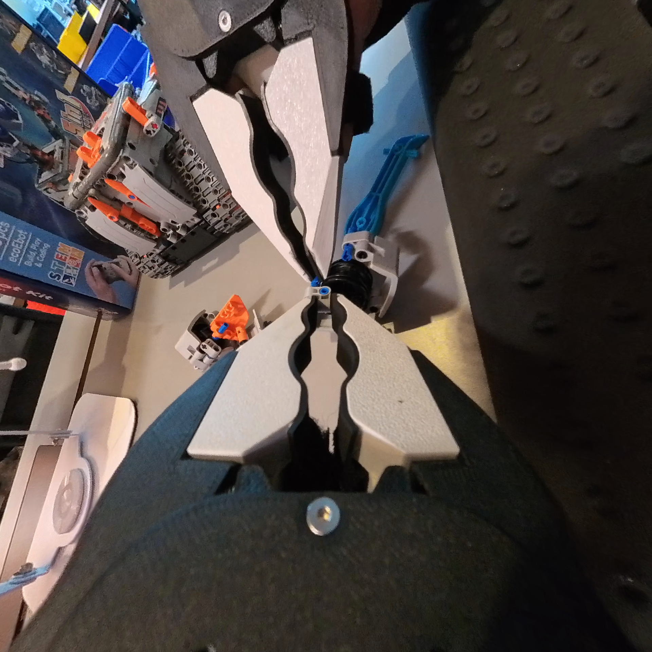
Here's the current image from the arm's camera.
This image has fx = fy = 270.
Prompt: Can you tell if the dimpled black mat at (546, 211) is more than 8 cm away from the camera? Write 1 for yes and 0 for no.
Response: 1

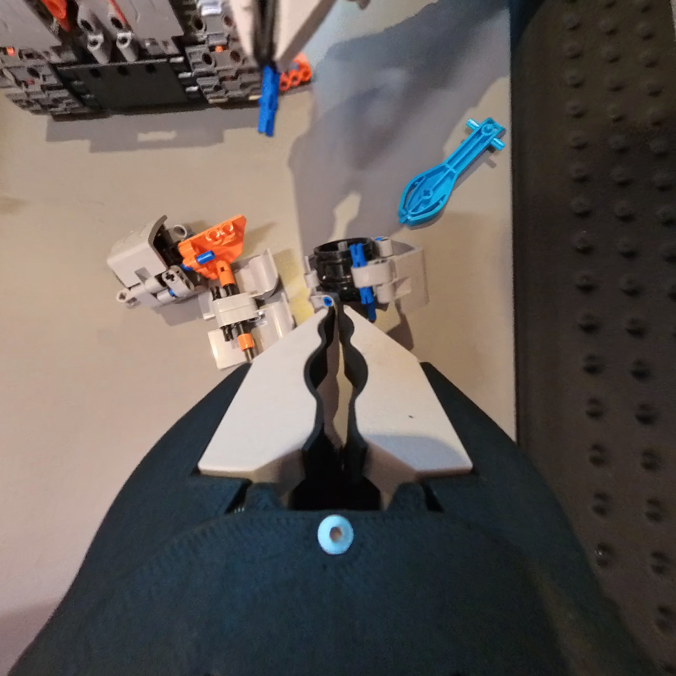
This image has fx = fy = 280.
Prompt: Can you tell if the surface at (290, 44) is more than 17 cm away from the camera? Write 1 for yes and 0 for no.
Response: 0

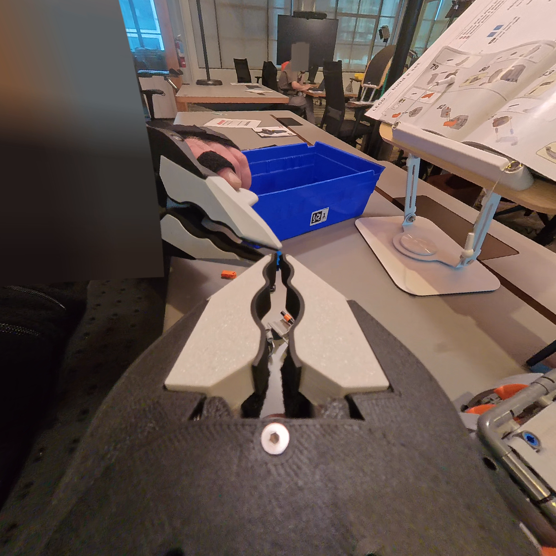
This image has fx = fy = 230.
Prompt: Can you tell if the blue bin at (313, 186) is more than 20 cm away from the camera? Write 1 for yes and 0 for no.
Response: 1

